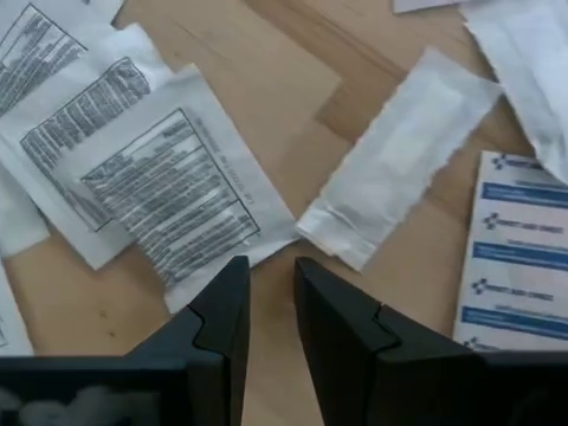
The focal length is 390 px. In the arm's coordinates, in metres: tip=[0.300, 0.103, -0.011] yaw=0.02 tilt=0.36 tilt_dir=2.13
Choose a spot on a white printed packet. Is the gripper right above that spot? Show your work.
White printed packet: at (433, 111)
Going straight down, the gripper lands at: (282, 278)
Offset right in the picture ≈ 0.040 m
Offset up in the picture ≈ 0.045 m
Picture right, in the arm's axes = (cos(yaw), sin(yaw)) = (cos(0.02), sin(0.02)) = (1.000, 0.020)
Picture up, in the arm's axes = (-sin(yaw), cos(yaw)) = (-0.020, 1.000)
Move = offset right · picture right + offset up · picture up = 0.040 · (1.000, 0.020) + 0.045 · (-0.020, 1.000) = (0.039, 0.046) m
New position = tip + move = (0.300, 0.103) + (0.039, 0.046) = (0.339, 0.149) m
Distance to move = √(0.039² + 0.046²) = 0.060 m
Lined up (within 0.02 m)? 0.060 ≥ 0.02, so no
